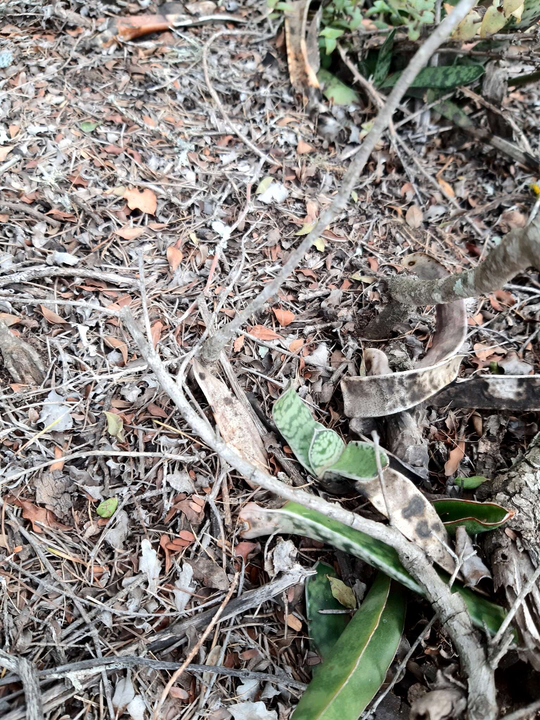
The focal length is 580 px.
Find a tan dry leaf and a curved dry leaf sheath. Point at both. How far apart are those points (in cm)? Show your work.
Tan dry leaf: pixel (232, 418), depth ≈ 68.9 cm
Curved dry leaf sheath: pixel (396, 389), depth ≈ 67.3 cm
Difference in the image plane ≈ 19.4 cm
Depth difference = 68.9 - 67.3 = 1.6 cm
Distance = √(difference in the image plane² + depth difference²) = √(19.4² + 1.6²) = 19.5 cm
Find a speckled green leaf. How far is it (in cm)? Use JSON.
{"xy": [359, 549], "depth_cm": 58.2}
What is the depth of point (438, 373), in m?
0.684
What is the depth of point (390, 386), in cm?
67.4
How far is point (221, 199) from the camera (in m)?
0.833
